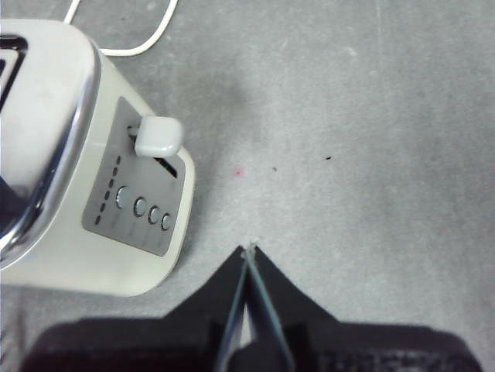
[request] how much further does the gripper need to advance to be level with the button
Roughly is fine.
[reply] 10 cm
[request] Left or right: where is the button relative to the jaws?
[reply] left
